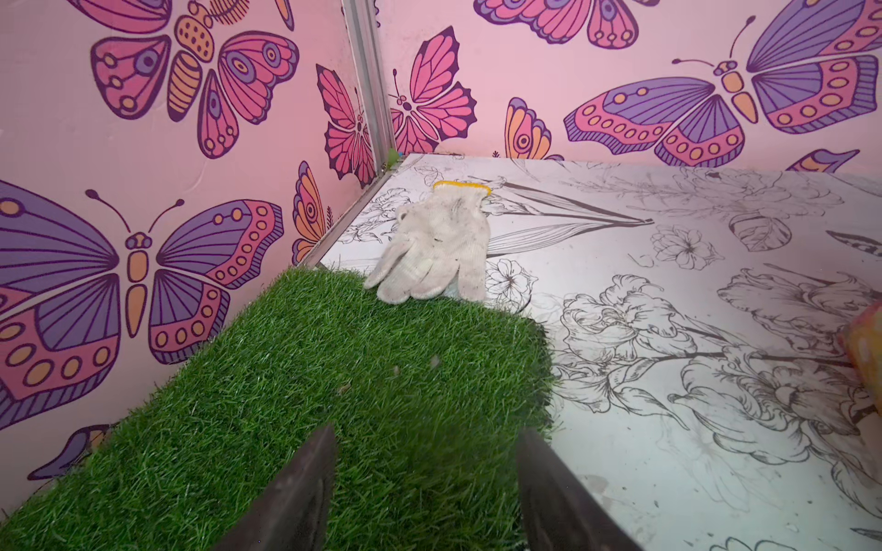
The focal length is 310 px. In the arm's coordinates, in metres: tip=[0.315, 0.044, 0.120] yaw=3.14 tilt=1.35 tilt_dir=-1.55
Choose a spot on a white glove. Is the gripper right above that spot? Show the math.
White glove: pixel (442, 238)
Going straight down, the gripper lands at: (440, 536)
Offset right in the picture ~ 0.017 m
Offset up in the picture ~ 0.243 m
Picture right, in the arm's axes = (cos(yaw), sin(yaw)) = (cos(3.14), sin(3.14)) = (-1.000, 0.002)
Picture up, in the arm's axes = (-sin(yaw), cos(yaw)) = (-0.002, -1.000)
Move = offset right * picture right + offset up * picture up = 0.017 * (-1.000, 0.002) + 0.243 * (-0.002, -1.000) = (-0.017, -0.243) m
Target = tip + move = (0.315, 0.044) + (-0.017, -0.243) = (0.298, -0.199) m
Distance to move = sqrt((-0.017)**2 + (-0.243)**2) = 0.244 m
Lined up (within 0.02 m)? 0.244 >= 0.02, so no
